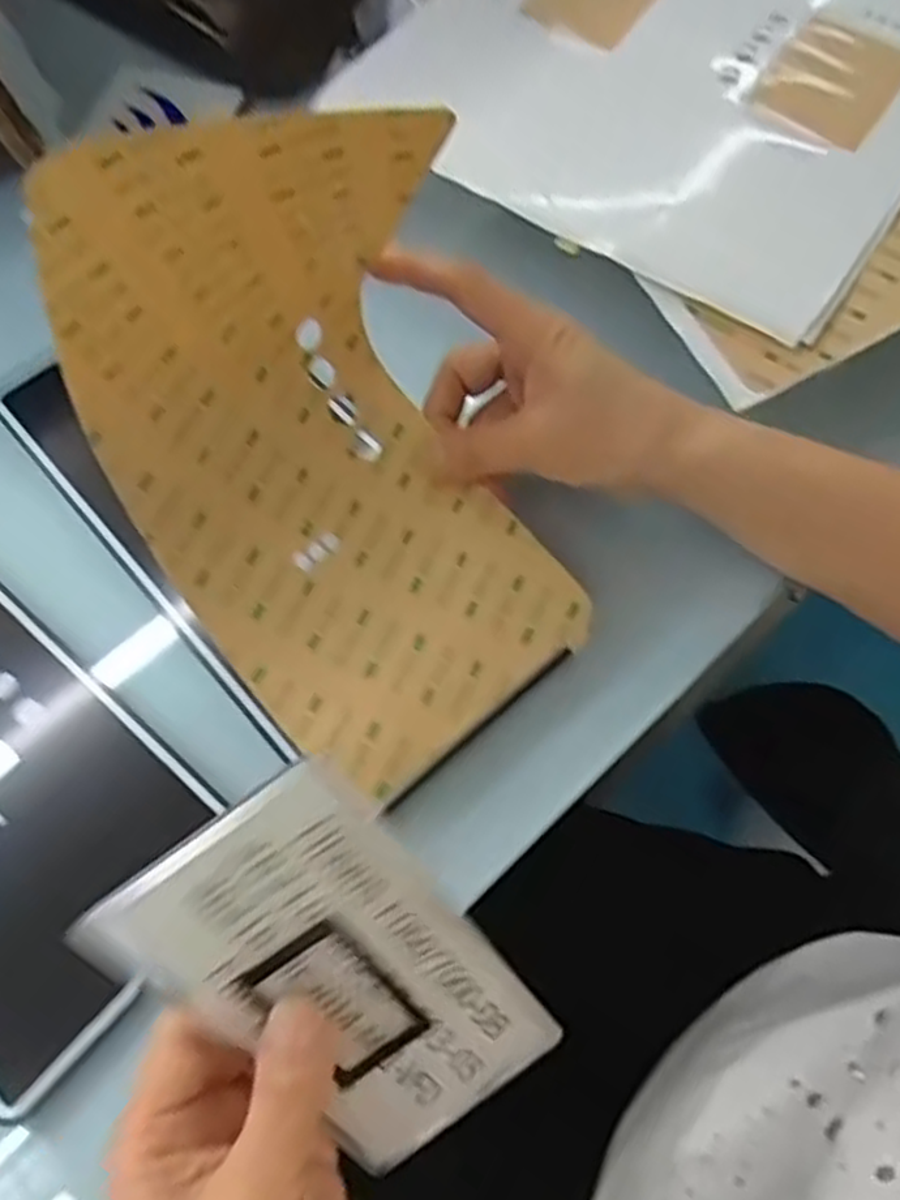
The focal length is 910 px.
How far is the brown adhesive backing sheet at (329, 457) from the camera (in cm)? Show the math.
Opposite edges: (208, 119), (398, 799)
Actual span ~ 23.9 cm
Span in pixels = sqrt((398 - 208)**2 + (799 - 119)**2) = 706 px
Distance from the camera = focal length * actual span / span in pixels = 910 * 23.9 / 706 = 30.8 cm
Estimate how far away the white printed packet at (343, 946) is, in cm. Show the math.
Opposite edges: (192, 835), (451, 1125)
Actual span ~ 11.8 cm
Span in pixels = sqrt((451 - 192)**2 + (1125 - 835)**2) = 389 px
Distance from the camera = focal length * actual span / span in pixels = 910 * 11.8 / 389 = 27.6 cm
